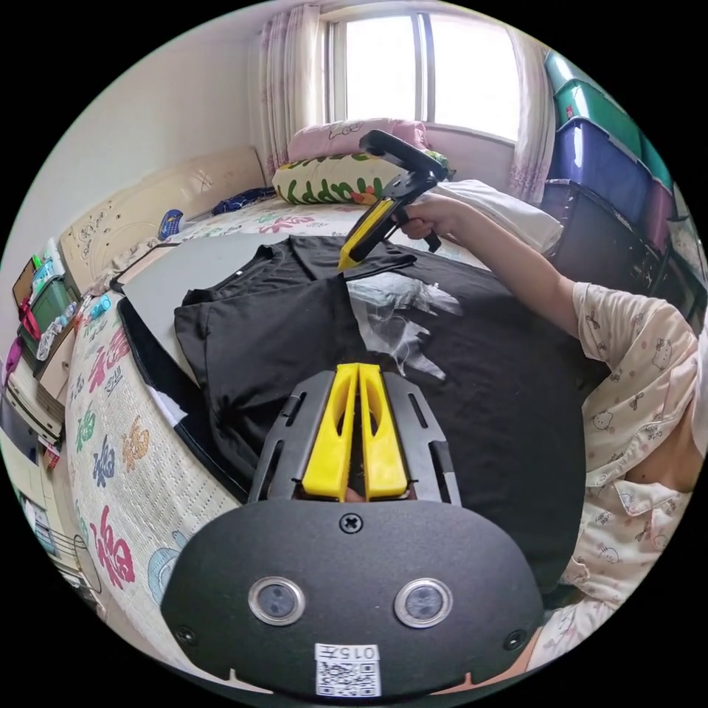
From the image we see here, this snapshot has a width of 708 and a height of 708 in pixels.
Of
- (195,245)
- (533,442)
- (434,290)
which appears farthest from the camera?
(195,245)

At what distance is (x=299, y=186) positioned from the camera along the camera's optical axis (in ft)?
4.200

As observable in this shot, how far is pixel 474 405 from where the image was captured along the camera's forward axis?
261mm

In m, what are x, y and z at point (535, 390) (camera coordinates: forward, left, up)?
(0.272, -0.300, -0.047)

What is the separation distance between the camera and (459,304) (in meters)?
0.392

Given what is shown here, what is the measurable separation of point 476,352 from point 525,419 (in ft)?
0.442

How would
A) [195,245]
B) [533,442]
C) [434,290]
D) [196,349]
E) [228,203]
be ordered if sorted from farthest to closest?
[228,203]
[195,245]
[434,290]
[196,349]
[533,442]

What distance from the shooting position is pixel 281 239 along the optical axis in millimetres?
734

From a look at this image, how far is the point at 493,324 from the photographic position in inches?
14.31

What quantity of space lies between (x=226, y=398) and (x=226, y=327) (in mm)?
174

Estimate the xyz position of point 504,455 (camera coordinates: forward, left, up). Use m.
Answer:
(0.217, -0.193, -0.121)

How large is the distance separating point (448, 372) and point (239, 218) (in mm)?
1873

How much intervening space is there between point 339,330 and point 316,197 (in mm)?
1582

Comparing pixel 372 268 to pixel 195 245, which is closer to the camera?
pixel 372 268

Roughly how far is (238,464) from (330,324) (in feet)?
0.837

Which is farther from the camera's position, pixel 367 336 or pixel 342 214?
pixel 342 214

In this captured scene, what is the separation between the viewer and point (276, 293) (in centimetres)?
42.1

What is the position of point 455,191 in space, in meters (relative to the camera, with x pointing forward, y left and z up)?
(0.651, -0.419, 0.729)

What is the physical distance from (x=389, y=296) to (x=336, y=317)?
0.135 metres

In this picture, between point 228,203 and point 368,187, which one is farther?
point 228,203

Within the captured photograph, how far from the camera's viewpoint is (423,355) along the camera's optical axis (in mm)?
313

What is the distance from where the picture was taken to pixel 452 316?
14.43 inches

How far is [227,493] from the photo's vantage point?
0.666 feet
